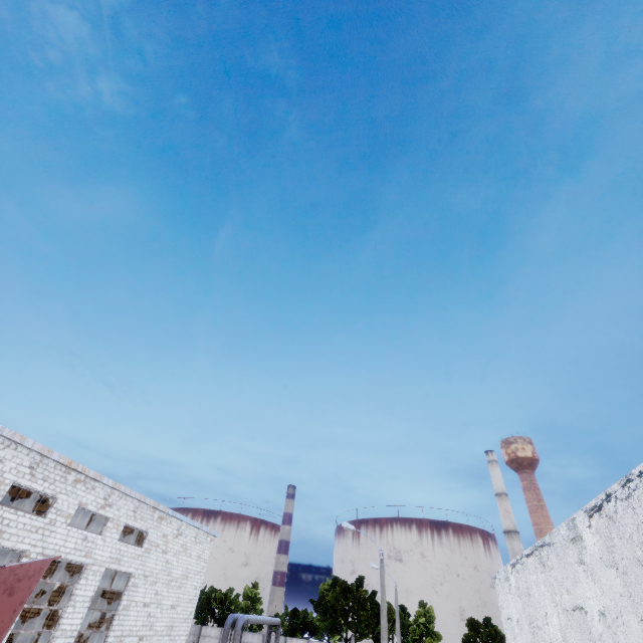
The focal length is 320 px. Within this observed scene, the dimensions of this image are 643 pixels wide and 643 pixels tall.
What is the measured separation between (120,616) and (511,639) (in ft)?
79.8

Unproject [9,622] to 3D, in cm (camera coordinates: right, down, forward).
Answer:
(-242, 233, 249)

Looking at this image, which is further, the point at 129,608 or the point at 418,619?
the point at 418,619

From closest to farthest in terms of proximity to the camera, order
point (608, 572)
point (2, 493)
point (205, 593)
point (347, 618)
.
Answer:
point (608, 572)
point (2, 493)
point (347, 618)
point (205, 593)

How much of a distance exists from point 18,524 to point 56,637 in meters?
7.32

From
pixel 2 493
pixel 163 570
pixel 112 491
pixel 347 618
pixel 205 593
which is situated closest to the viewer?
pixel 2 493

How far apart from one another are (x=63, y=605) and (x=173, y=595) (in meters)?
10.1

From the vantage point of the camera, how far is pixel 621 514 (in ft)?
19.2

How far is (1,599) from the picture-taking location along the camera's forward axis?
2516mm

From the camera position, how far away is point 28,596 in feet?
8.57

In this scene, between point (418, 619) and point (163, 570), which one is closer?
point (163, 570)

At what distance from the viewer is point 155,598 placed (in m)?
25.0

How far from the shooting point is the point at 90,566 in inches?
796

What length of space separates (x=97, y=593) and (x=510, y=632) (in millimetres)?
27688

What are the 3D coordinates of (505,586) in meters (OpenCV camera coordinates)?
(7.74, 11.11, 13.49)

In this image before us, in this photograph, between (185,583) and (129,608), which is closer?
(129,608)

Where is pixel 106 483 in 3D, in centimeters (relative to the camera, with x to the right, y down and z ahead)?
(-1430, 1082, 2144)

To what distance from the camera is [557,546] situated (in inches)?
335

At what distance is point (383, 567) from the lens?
60.4 feet

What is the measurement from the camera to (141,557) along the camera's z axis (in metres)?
24.0

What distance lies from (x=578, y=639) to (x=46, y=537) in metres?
24.1

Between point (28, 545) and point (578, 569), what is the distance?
79.6 ft

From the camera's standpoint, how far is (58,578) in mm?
24812
